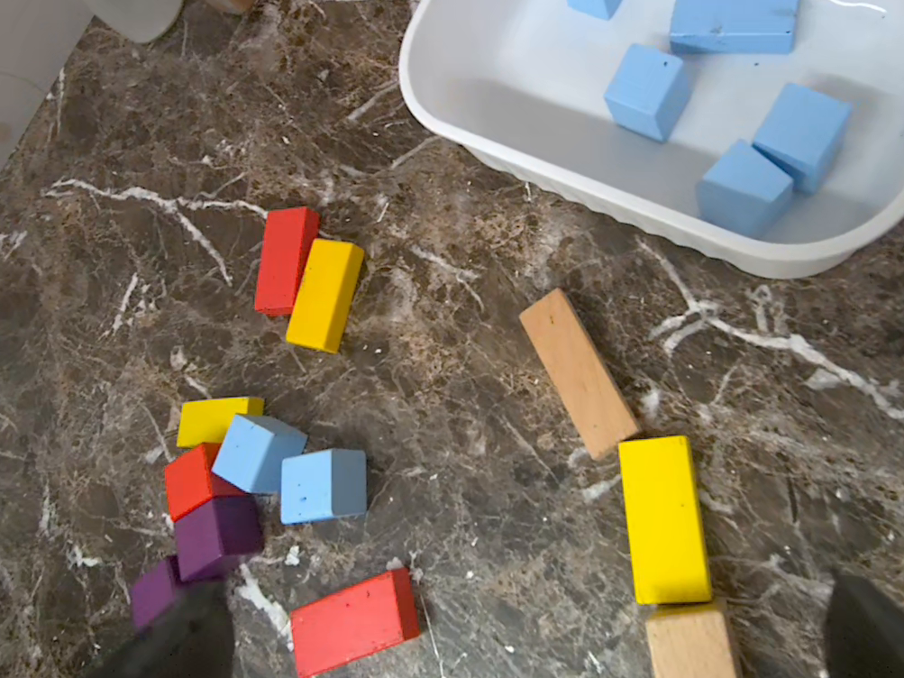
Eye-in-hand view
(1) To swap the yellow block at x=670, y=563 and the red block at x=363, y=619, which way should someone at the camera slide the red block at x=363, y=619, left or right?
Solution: Right
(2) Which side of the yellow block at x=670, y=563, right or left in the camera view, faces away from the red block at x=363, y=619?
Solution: Right
